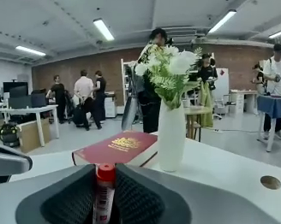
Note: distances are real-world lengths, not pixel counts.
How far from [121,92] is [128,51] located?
4.750ft

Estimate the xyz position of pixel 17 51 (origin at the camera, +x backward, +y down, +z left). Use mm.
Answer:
(-2858, -2094, 4136)

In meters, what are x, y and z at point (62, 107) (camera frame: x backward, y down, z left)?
(-3.482, -0.116, 2.355)

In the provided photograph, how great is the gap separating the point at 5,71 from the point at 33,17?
308.7 cm

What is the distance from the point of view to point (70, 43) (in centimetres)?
350.3

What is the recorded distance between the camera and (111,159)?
0.330 meters

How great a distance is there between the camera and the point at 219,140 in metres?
2.335

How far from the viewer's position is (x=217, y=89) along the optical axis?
398.6cm

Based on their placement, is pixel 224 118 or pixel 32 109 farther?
pixel 224 118

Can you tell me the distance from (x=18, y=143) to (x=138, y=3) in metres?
3.886

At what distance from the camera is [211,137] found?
2.471 m

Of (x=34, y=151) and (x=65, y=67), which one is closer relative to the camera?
(x=34, y=151)

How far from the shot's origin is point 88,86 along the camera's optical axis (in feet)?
9.740

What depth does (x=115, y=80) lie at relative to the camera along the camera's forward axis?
13.966 feet

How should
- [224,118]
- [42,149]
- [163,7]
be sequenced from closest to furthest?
1. [42,149]
2. [163,7]
3. [224,118]

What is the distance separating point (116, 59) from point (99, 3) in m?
2.126

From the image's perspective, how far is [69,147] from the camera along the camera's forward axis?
82.66 inches

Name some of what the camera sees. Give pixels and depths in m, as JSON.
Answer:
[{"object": "red-capped pen", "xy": [102, 197], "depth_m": 0.100}]
